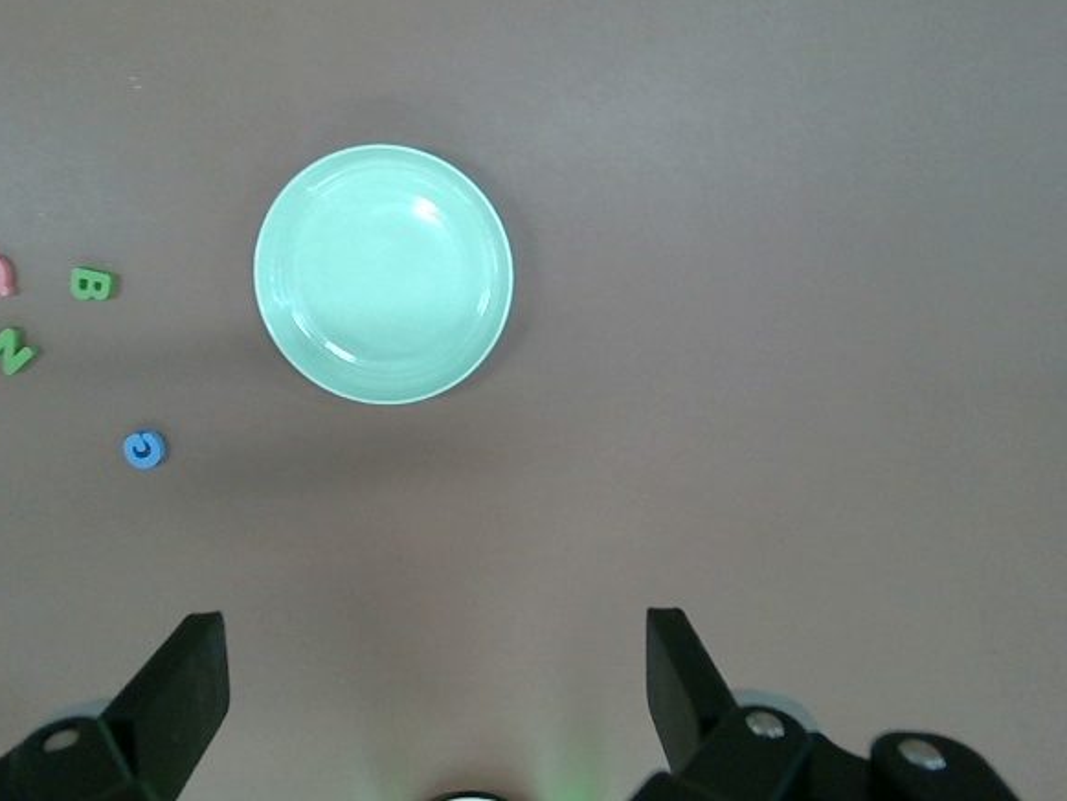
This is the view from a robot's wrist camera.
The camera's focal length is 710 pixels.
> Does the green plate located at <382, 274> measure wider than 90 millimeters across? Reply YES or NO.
YES
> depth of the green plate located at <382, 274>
about 0.565 meters
